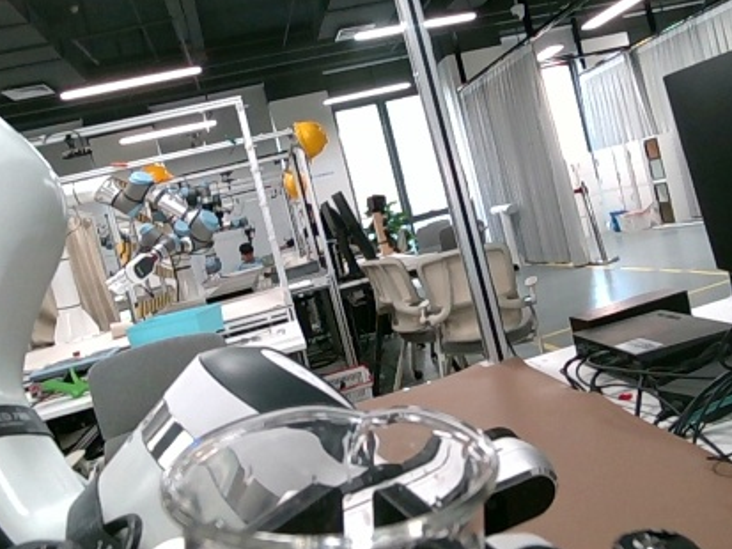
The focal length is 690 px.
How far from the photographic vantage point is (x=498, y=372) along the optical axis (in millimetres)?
1282

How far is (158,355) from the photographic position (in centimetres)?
227.1

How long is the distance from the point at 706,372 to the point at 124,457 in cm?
83.6

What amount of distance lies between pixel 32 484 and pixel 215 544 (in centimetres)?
29.9

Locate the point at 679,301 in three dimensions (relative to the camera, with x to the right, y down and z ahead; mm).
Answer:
(613, 54, 1304)

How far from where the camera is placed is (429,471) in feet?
0.437

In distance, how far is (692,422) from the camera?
2.734ft

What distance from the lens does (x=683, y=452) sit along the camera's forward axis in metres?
0.773

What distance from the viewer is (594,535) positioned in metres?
0.651

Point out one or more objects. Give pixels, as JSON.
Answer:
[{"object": "glass beaker", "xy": [325, 528]}]

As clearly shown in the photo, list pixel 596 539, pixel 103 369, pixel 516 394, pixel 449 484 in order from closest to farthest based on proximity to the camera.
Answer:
pixel 449 484 < pixel 596 539 < pixel 516 394 < pixel 103 369

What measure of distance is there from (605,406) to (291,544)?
3.136 ft

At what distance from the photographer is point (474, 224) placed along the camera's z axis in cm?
134.9

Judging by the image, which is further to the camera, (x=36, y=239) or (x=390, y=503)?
(x=36, y=239)

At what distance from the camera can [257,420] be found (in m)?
0.144

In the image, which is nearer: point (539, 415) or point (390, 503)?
point (390, 503)

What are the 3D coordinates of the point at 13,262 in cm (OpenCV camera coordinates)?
(-19.7, -0.7, 39.5)

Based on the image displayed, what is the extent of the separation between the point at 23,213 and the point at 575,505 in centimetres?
59.2
